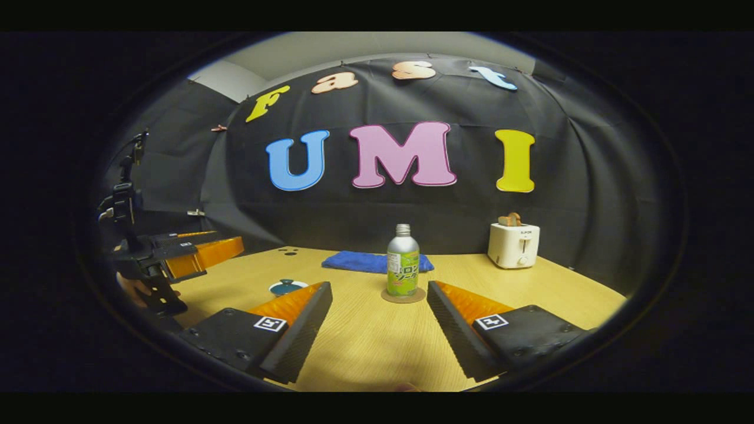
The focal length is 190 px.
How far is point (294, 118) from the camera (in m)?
0.67
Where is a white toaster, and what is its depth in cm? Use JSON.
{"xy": [514, 239], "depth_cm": 42.4}
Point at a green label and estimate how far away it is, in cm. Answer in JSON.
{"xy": [402, 261], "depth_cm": 35.4}
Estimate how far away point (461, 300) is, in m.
0.11
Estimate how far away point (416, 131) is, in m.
0.61
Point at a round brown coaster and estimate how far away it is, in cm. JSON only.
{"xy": [420, 293], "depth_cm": 38.9}
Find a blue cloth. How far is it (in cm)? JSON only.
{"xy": [354, 261], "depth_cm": 60.2}
